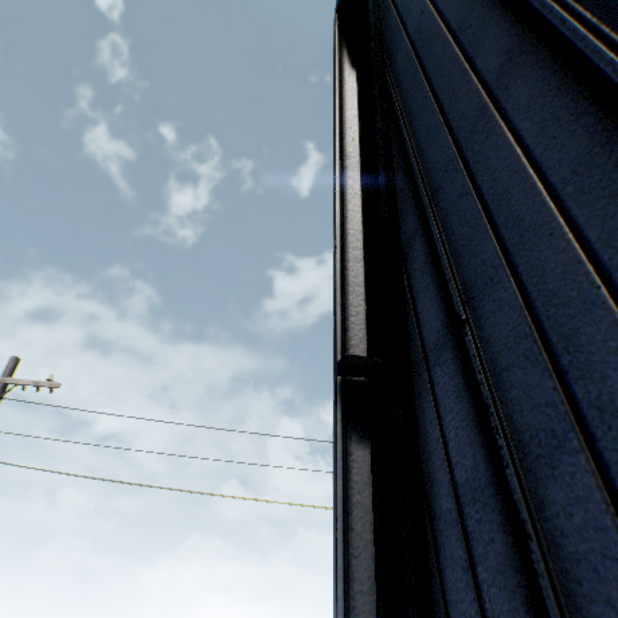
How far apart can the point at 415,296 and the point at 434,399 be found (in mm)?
762

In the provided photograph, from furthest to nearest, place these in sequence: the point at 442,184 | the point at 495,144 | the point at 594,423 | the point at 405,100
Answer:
the point at 405,100 > the point at 442,184 > the point at 495,144 > the point at 594,423

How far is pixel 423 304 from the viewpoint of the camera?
9.78 ft

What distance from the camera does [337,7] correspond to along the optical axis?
545 centimetres

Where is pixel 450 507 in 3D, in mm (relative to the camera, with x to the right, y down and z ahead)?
(742, 1047, 2425)

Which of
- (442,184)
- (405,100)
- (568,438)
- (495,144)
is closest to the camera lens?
(568,438)

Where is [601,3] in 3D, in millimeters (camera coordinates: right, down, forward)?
(1120, -1185, 1686)

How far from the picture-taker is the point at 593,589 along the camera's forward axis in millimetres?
1535

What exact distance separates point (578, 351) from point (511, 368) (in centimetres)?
39

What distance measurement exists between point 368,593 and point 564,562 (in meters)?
1.73

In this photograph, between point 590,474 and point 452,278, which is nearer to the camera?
point 590,474

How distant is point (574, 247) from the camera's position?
1724mm

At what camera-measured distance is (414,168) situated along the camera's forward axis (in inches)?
133

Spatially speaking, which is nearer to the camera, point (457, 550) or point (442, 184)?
point (457, 550)

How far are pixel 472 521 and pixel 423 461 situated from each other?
22.3 inches

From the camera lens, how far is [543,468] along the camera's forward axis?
1.79 m

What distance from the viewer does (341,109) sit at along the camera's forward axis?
486 centimetres

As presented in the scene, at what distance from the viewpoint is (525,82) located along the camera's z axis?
2.10 m

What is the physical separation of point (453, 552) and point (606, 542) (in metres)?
1.02

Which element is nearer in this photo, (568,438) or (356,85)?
(568,438)

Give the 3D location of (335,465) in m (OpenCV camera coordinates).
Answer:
(0.18, 1.17, 3.34)

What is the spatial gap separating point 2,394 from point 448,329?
9440 mm

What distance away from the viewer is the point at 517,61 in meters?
2.18
